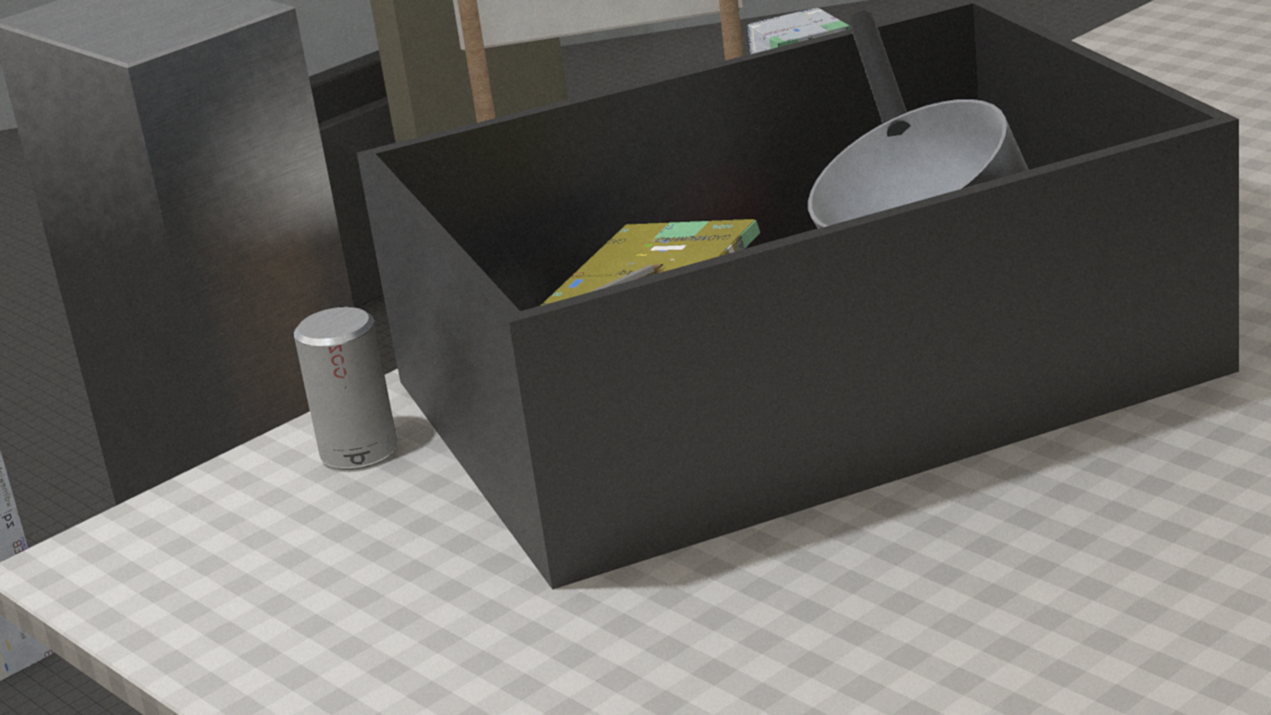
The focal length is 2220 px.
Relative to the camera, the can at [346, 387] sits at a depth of 1.80 meters.
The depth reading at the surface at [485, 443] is 1.72 meters.
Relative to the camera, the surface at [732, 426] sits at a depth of 1.64 meters.
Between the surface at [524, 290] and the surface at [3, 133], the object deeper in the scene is the surface at [3, 133].
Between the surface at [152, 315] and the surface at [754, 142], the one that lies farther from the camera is the surface at [152, 315].
